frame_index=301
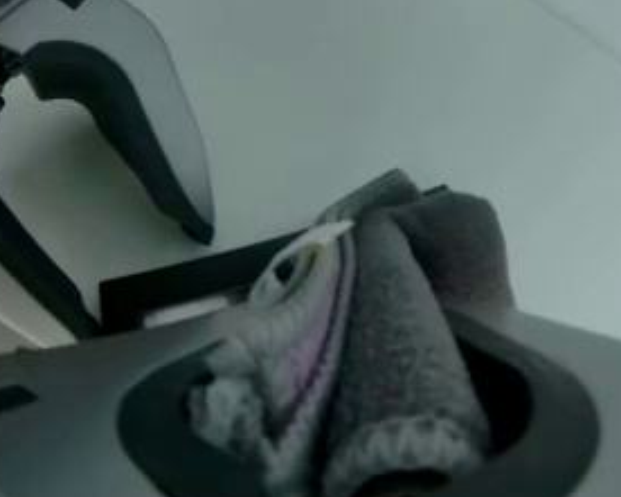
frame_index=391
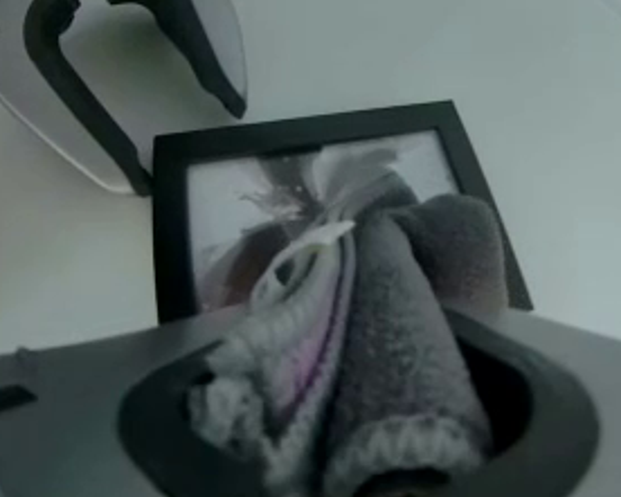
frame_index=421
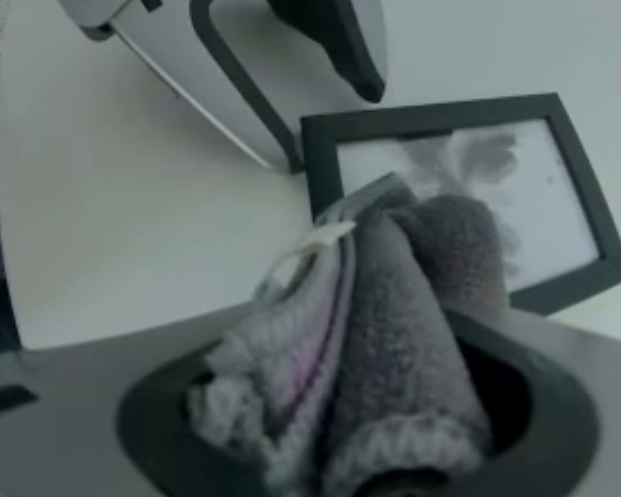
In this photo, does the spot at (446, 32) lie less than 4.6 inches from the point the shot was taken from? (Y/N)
N
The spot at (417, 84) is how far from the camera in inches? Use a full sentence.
The range from the camera to the spot at (417, 84) is 6.6 inches.
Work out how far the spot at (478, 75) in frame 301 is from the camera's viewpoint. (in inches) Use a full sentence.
Relative to the camera, the spot at (478, 75) in frame 301 sits at a depth of 7.6 inches.
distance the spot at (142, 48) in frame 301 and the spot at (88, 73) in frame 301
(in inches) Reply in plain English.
Straight-line distance, the spot at (142, 48) in frame 301 to the spot at (88, 73) in frame 301: 0.9 inches.
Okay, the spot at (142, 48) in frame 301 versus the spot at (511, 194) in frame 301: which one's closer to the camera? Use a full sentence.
Measured from the camera, the closer of the spot at (142, 48) in frame 301 and the spot at (511, 194) in frame 301 is the spot at (142, 48) in frame 301.
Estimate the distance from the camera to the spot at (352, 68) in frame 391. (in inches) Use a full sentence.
Along the camera's viewing axis, the spot at (352, 68) in frame 391 is 6.9 inches out.
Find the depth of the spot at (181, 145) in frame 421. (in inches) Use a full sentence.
The camera is separated from the spot at (181, 145) in frame 421 by 6.6 inches.
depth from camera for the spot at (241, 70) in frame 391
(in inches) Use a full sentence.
The spot at (241, 70) in frame 391 is at a depth of 5.5 inches.
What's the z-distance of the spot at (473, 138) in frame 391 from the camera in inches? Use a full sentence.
Along the camera's viewing axis, the spot at (473, 138) in frame 391 is 6.7 inches out.
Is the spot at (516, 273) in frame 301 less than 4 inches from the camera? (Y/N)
N
